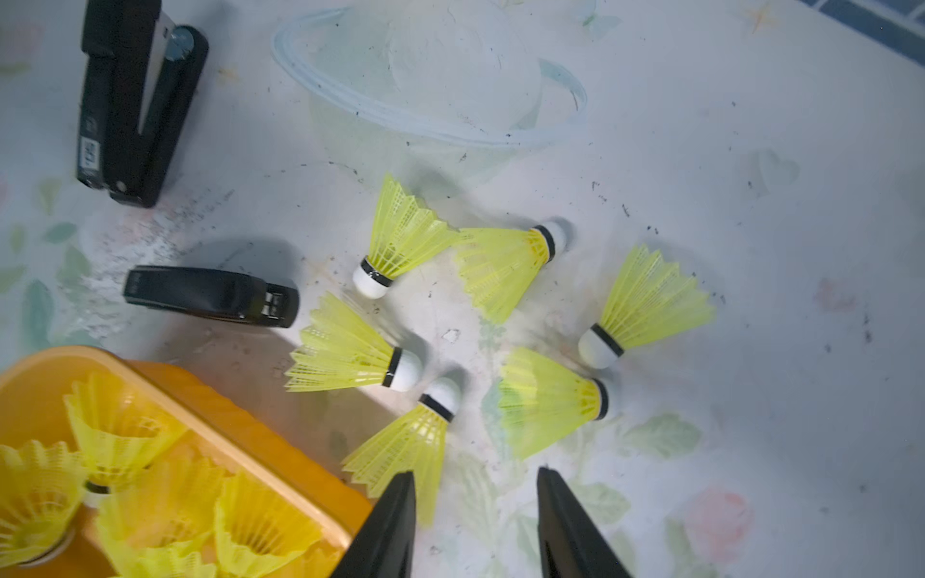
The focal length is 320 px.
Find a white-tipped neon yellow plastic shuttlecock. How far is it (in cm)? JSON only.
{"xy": [345, 356], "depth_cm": 22.1}
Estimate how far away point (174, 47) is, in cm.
27.6
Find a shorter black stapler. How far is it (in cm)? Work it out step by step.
Pixel: (210, 294)
Edges: (208, 317), (215, 269)
Size in the image = √((215 − 208)² + (317 − 269)²) = 49 px
Real size ≈ 3.0 cm
Depth = focal length × real size / size in the image = 320 × 3.0 / 49 = 19.6 cm
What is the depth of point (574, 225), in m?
0.262
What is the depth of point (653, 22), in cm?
29.4
